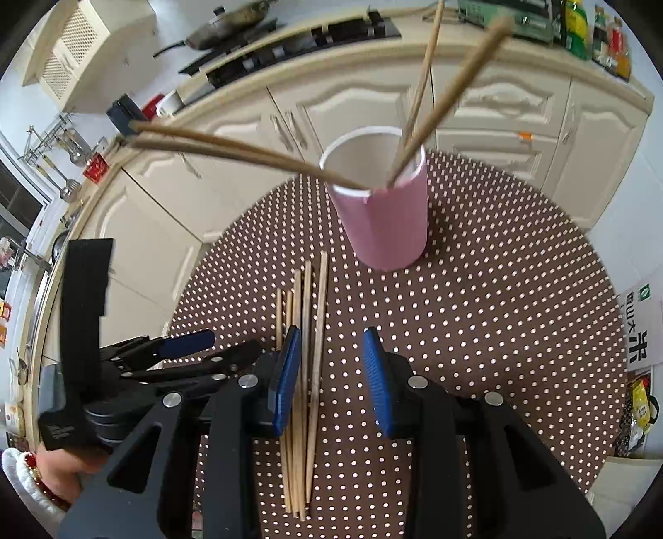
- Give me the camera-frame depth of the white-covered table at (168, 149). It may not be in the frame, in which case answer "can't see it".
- can't see it
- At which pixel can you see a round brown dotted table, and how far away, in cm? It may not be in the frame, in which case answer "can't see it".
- (497, 314), 19.1 cm
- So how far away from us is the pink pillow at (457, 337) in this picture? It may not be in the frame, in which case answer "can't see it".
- can't see it
